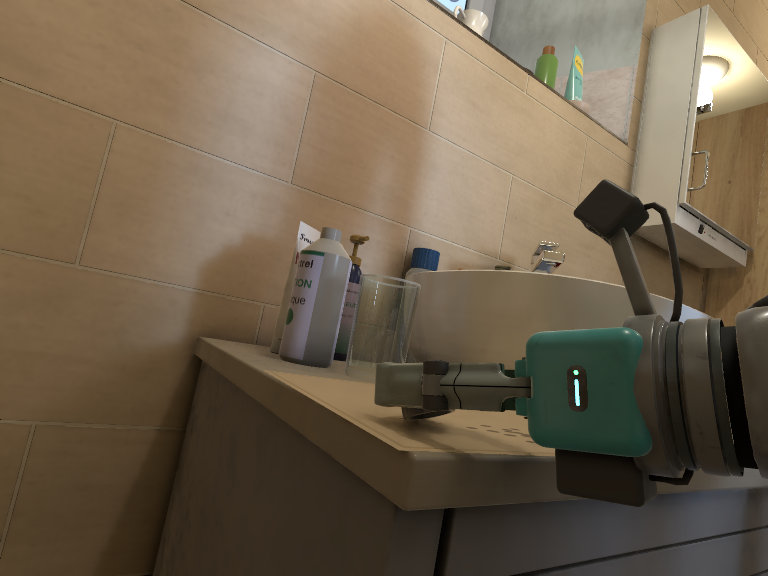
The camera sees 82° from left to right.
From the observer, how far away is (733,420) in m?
0.160

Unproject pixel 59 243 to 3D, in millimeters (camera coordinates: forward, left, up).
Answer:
(561, 411, 56)

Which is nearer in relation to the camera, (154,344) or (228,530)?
(228,530)

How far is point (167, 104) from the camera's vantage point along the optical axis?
24.66 inches

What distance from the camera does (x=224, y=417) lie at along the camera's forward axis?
50.3 centimetres

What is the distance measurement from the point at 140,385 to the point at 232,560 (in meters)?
0.317

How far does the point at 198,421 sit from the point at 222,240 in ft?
0.858

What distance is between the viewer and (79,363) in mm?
574

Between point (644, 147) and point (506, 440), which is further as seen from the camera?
point (644, 147)

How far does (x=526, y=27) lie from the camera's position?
1514 mm

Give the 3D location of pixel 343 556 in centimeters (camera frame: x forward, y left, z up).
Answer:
(25.6, 2.3, -15.5)

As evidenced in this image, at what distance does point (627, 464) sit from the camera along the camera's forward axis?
0.613 ft

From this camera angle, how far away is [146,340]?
615 mm

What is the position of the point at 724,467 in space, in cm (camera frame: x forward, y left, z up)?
(16.6, -12.8, -6.7)

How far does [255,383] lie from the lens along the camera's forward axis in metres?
0.398

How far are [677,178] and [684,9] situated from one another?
70.5cm

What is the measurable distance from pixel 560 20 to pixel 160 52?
1337mm

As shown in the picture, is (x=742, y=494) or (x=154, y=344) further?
(x=154, y=344)

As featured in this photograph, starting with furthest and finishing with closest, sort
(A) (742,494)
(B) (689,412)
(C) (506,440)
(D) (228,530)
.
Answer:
(A) (742,494) > (D) (228,530) > (C) (506,440) > (B) (689,412)

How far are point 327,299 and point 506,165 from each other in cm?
65.4

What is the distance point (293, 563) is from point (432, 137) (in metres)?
0.777

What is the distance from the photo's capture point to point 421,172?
87.1cm

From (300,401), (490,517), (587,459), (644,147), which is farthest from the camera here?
(644,147)
